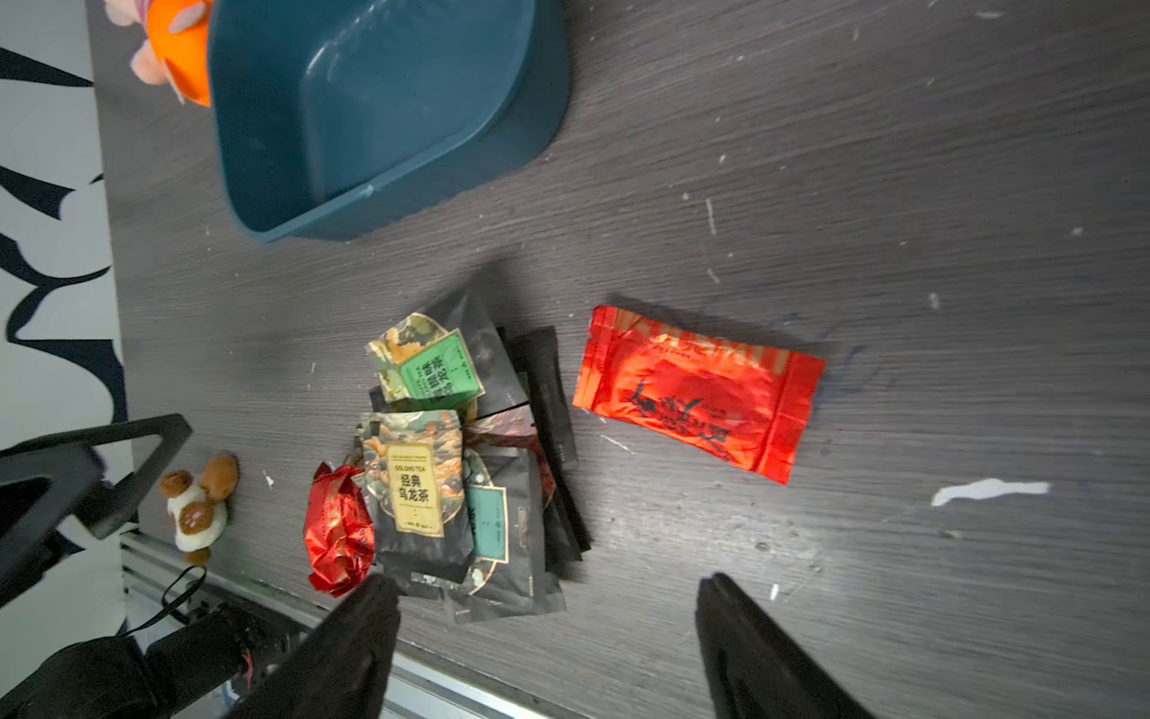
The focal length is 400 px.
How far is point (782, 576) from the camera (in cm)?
19.2
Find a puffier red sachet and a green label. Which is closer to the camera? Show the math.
Puffier red sachet: pixel (725, 395), depth: about 18.7 cm
Green label: pixel (441, 378), depth: about 23.8 cm
Depths: 18.7 < 23.8
Closer: puffier red sachet
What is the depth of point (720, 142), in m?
0.191
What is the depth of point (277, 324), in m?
0.376
